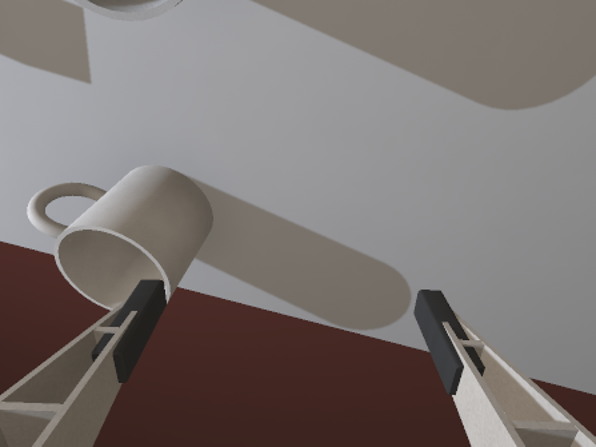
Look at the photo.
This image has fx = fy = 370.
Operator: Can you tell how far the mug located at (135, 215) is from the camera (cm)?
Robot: Maybe 23.2 cm.
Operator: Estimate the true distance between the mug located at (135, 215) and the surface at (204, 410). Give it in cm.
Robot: Straight line: 246.2 cm.
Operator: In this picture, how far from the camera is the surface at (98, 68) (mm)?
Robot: 241 mm.
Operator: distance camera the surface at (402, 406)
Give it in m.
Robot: Roughly 1.930 m.
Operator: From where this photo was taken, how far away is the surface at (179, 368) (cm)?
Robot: It's 210.9 cm away.
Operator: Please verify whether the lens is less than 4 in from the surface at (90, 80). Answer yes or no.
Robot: No.
